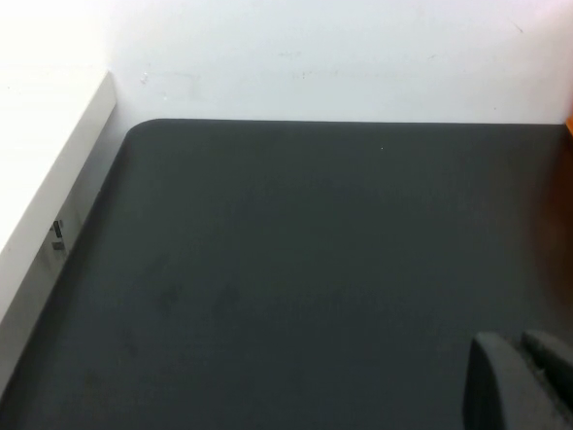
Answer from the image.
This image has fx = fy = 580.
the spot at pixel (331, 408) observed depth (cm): 32
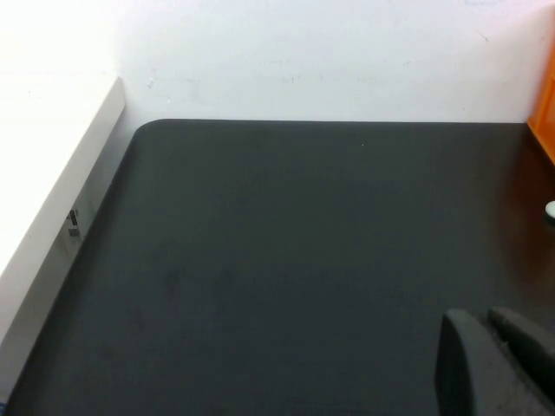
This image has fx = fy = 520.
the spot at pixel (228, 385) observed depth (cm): 32
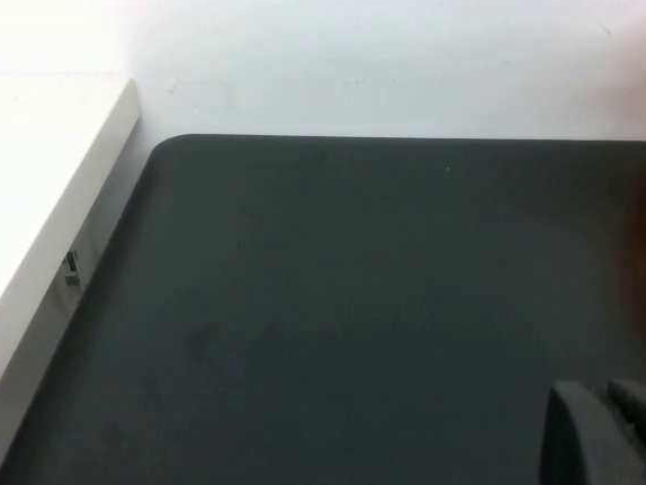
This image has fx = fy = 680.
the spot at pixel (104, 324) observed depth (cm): 39
